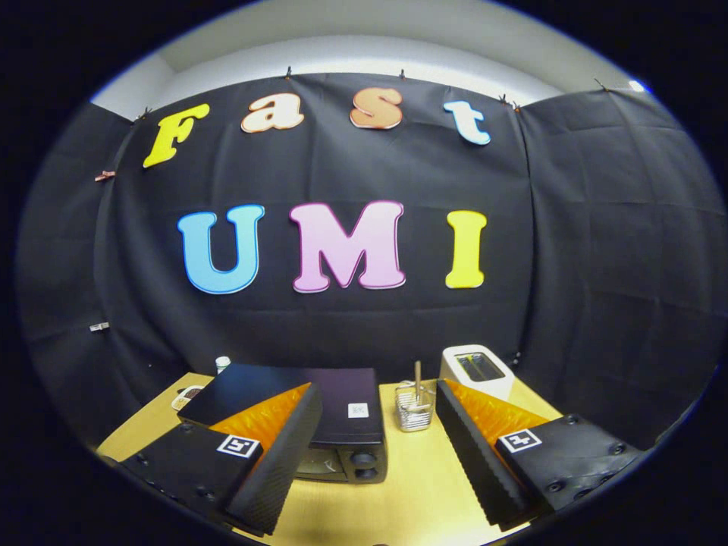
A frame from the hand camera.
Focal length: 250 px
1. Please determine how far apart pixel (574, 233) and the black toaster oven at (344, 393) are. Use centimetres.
roughly 106.1 cm
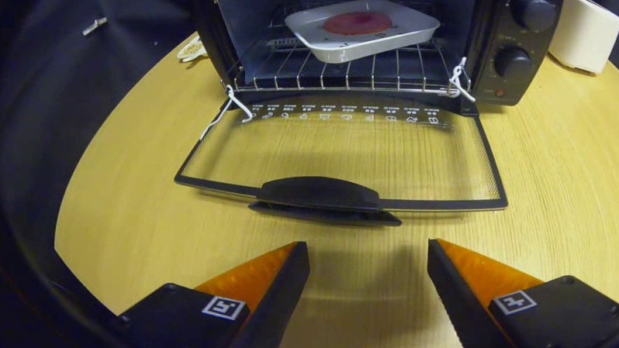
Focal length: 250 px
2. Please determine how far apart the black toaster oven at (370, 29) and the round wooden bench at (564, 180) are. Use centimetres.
roughly 26.6 cm
